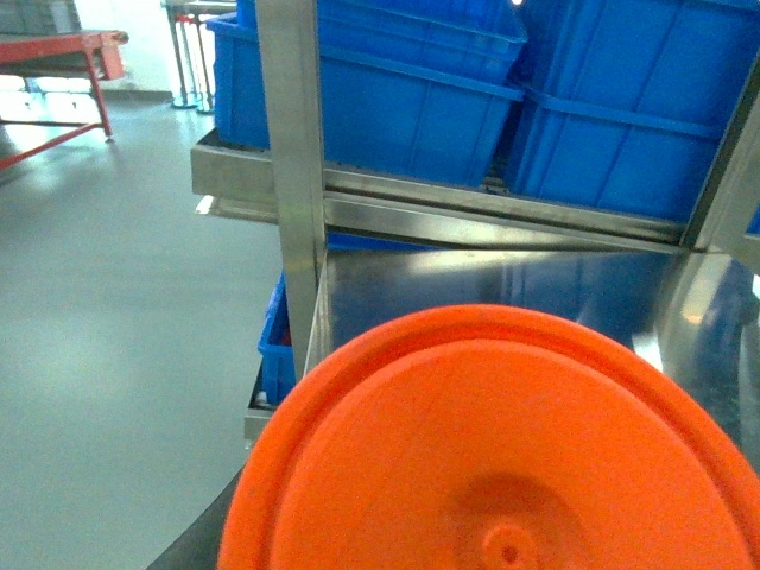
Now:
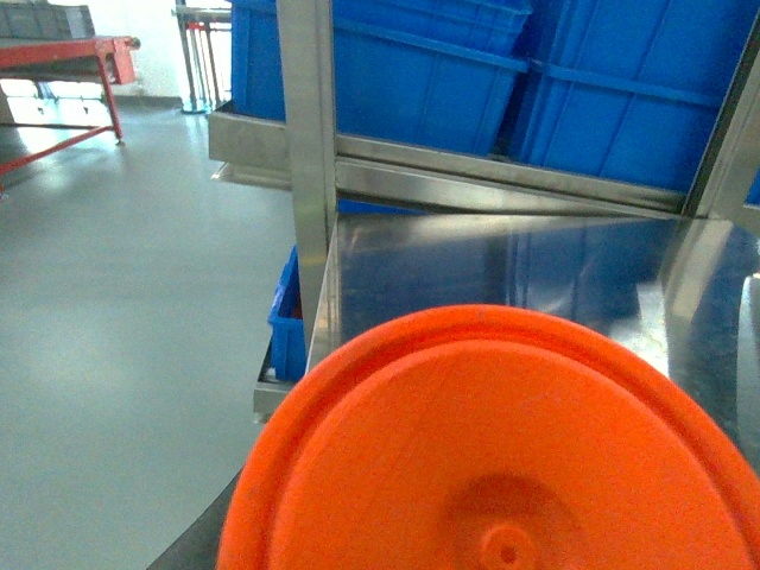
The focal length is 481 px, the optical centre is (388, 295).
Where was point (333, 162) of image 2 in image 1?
[321, 197]
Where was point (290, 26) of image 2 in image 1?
[274, 65]
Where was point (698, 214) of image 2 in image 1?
[697, 247]
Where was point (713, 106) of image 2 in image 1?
[713, 137]
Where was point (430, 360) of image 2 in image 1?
moved
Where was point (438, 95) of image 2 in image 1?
[430, 124]
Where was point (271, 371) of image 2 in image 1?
[262, 395]
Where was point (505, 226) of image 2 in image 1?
[499, 261]
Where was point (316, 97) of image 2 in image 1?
[302, 136]
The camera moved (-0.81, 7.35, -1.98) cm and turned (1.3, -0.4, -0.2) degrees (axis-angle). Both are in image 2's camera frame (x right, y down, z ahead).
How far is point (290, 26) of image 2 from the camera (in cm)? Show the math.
In image 1: (274, 65)
Lens distortion: small
Corrected for the turn = (274, 65) rotated by (-1.3, 0.4, 0.2) degrees = (279, 78)
Disparity in y = 78 - 26 = 52 px
Pixels from centre = 78 - 295 = -217 px
Depth = (focal length * move down - pixels from centre * move ahead) / disparity = (481 * 7.35 - (-217) * (-1.98)) / 52 = (3535.35 - 429.66) / 52 = 3105.69 / 52 = 59.7 cm
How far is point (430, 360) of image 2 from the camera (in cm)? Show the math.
In image 1: it moved, so can't triangulate
Depth ~ 8.2 cm
